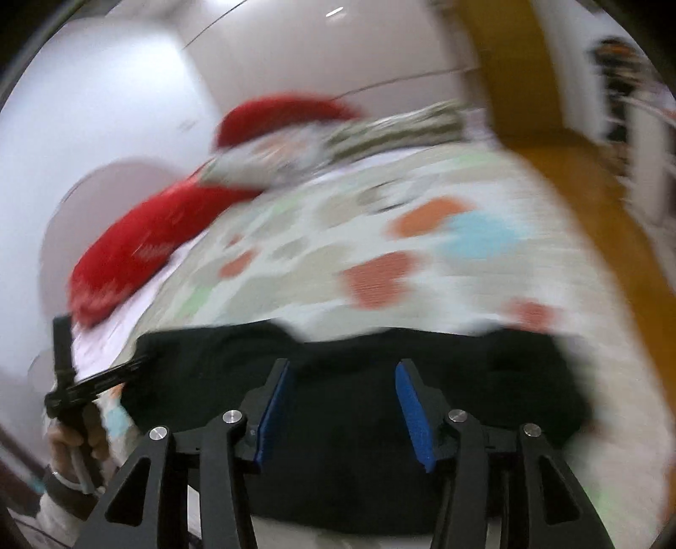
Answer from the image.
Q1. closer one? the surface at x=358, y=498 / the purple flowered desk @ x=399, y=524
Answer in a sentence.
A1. No purple flowered desk in view, so I can't say.

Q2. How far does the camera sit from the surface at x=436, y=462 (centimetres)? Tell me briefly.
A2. Roughly 6.1 cm from the viewpoint.

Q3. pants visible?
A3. Yes.

